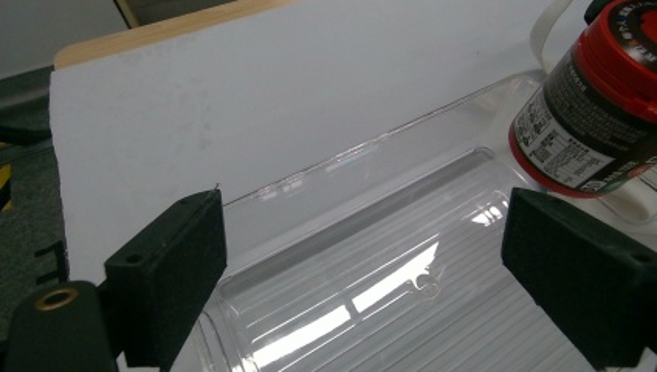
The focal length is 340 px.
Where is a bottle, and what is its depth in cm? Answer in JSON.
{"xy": [589, 101], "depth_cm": 14.6}
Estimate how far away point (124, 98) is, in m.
0.336
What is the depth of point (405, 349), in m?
0.206
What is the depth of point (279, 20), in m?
0.412
